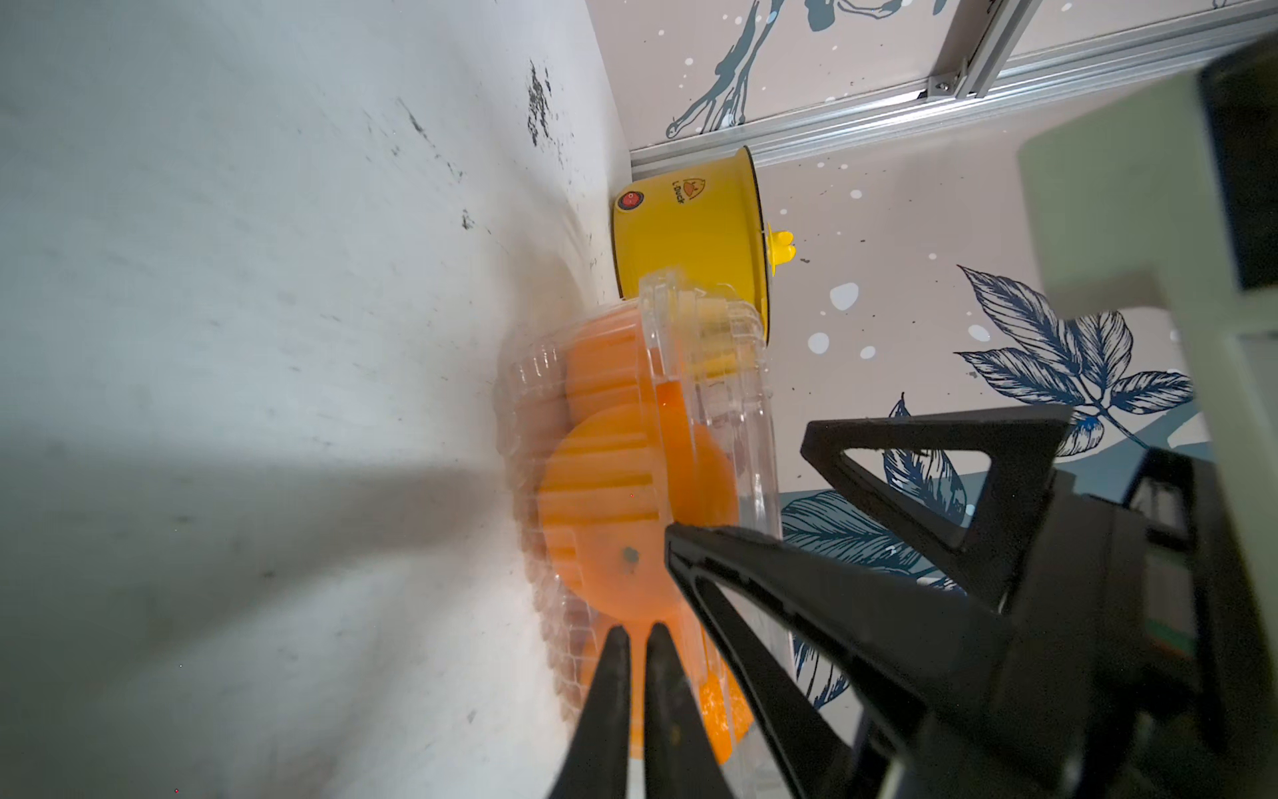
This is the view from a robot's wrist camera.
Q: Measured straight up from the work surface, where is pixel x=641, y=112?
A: 23 mm
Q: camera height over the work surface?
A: 73 mm
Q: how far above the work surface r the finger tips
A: 53 mm
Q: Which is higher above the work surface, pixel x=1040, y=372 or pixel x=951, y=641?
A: pixel x=1040, y=372
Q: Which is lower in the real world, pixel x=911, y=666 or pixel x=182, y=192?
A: pixel x=182, y=192
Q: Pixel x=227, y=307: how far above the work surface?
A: 0 mm
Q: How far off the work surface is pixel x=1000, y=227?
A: 408 mm
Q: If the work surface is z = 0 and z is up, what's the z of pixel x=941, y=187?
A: 365 mm
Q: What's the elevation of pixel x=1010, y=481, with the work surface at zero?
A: 163 mm
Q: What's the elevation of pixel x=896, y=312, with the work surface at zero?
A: 284 mm
